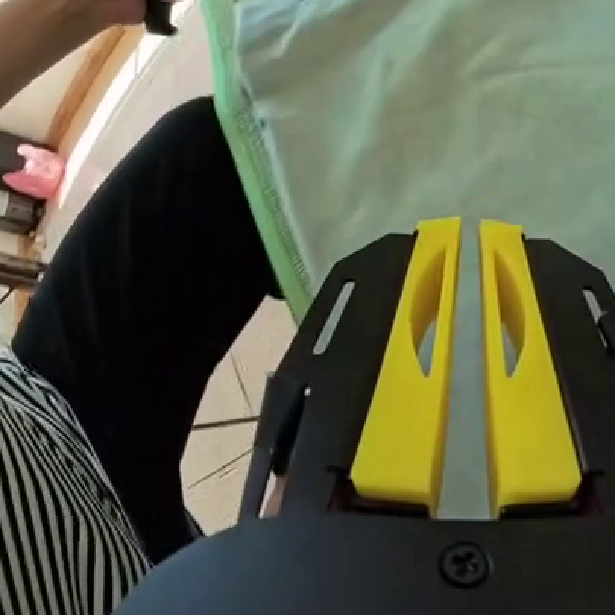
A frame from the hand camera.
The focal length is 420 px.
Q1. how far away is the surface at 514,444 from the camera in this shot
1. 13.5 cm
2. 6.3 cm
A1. 2

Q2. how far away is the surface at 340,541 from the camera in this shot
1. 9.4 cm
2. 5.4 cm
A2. 2

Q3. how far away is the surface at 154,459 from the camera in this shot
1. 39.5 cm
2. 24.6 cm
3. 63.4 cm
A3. 1

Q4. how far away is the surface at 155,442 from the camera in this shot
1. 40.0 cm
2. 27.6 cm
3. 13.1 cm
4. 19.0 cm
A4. 1

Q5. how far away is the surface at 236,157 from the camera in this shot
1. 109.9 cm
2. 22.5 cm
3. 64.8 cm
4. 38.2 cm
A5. 4

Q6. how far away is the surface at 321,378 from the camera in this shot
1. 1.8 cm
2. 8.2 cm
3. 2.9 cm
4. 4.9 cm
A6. 2

